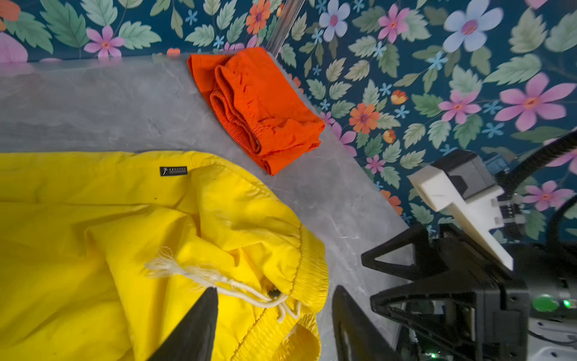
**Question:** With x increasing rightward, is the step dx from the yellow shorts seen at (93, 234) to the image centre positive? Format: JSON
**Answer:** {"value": "yes"}

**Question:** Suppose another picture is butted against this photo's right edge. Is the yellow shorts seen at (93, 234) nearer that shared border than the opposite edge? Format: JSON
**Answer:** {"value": "no"}

